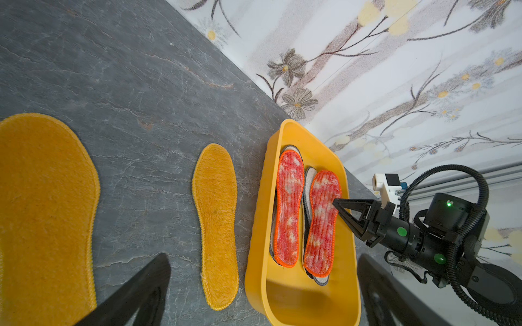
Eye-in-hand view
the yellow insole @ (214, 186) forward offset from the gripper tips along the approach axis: 19 cm
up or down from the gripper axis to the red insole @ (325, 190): down
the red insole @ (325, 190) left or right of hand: right
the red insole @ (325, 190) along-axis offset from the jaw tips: 28 cm
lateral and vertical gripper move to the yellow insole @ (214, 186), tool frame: left 8 cm, down 8 cm
